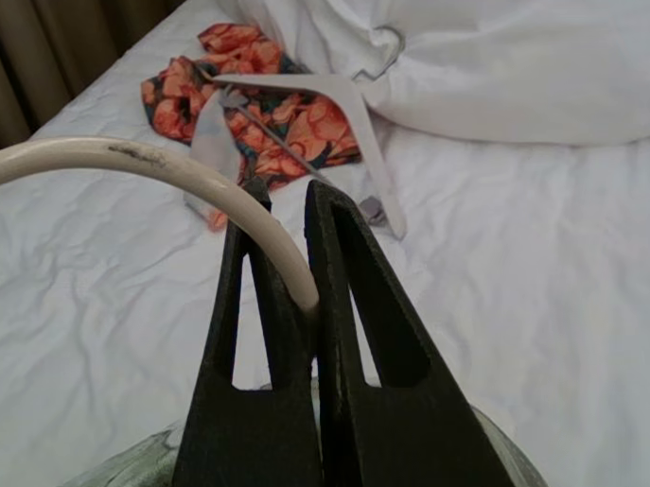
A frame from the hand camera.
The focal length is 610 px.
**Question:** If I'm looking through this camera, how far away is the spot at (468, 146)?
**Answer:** 90.7 cm

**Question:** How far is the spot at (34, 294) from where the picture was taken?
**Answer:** 75.1 cm

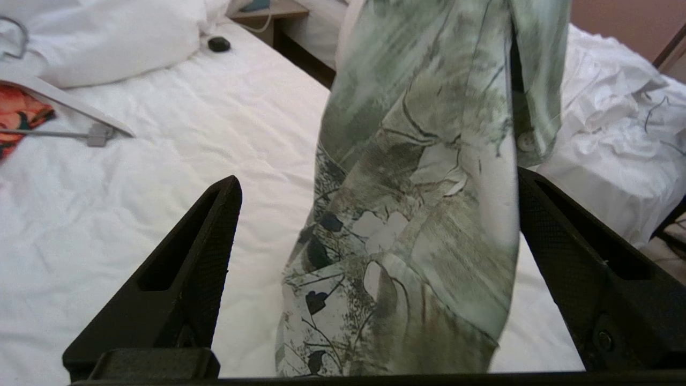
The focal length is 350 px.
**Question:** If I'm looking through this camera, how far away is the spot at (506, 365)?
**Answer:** 45.6 cm

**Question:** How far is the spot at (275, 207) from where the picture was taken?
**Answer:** 60.4 cm

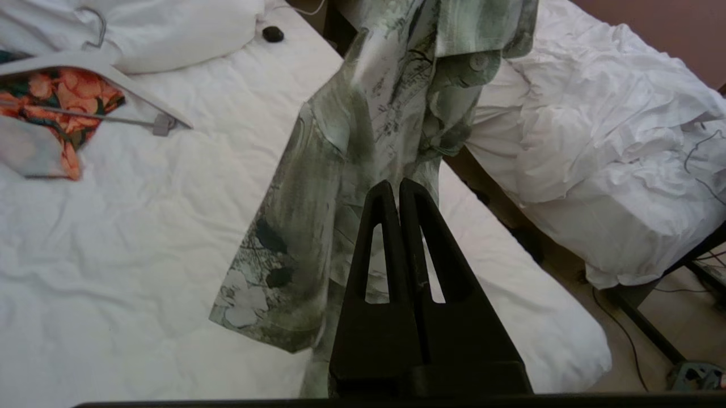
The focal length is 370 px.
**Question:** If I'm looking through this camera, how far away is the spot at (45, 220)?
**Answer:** 60.1 cm

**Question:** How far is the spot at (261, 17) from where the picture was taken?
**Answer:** 104.9 cm

